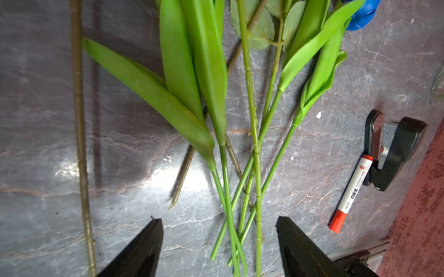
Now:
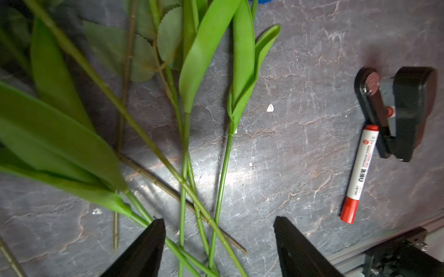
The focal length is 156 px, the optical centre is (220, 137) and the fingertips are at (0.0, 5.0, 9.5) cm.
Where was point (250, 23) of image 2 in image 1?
[339, 40]
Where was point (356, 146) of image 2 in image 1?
[353, 169]
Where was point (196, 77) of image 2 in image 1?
[301, 64]
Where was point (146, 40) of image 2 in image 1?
[270, 15]
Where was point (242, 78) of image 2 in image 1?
[320, 81]
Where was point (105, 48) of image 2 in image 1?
[239, 5]
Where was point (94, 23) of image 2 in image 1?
out of view
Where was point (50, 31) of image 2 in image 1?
out of view
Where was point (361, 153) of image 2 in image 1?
[357, 176]
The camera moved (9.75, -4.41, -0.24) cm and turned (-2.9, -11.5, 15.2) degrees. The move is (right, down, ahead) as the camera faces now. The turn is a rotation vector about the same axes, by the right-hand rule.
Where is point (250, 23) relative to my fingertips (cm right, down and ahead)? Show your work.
Same point in image 1: (339, 40)
Lens distortion: small
Without the rotation = (339, 40) rotated by (2.9, 11.5, -15.2) degrees = (364, -31)
Parallax in x = 364 - 250 = 114 px
Pixels from centre = 364 - 220 = 144 px
Depth = (focal length × move right - pixels from centre × move ahead) / parallax = (156 × 9.75 - 144 × (-0.24)) / 114 = (1521 - (-34.56)) / 114 = 1555.56 / 114 = 13.6 cm
Right of the camera ≈ 2.6 cm
Down from the camera ≈ -9.3 cm
Offset = (right, down, depth) - fingertips = (2.6, -9.3, 13.6) - (0.0, 5.0, 9.5) = (2.6, -14.3, 4.1) cm
Is that point where the fingertips would close? no
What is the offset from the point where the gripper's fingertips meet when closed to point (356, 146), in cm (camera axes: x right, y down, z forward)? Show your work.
Same point in image 1: (353, 169)
Lens distortion: small
Without the rotation = (353, 169) rotated by (2.9, 11.5, -15.2) degrees = (422, 119)
Parallax in x = 422 - 356 = 66 px
Pixels from centre = 422 - 220 = 202 px
Depth = (focal length × move right - pixels from centre × move ahead) / parallax = (156 × 9.75 - 202 × (-0.24)) / 66 = (1521 - (-48.48)) / 66 = 1569.48 / 66 = 23.8 cm
Right of the camera ≈ 20.8 cm
Down from the camera ≈ 1.2 cm
Offset = (right, down, depth) - fingertips = (20.8, 1.2, 23.8) - (0.0, 5.0, 9.5) = (20.8, -3.8, 14.3) cm
Is that point where the fingertips would close? no
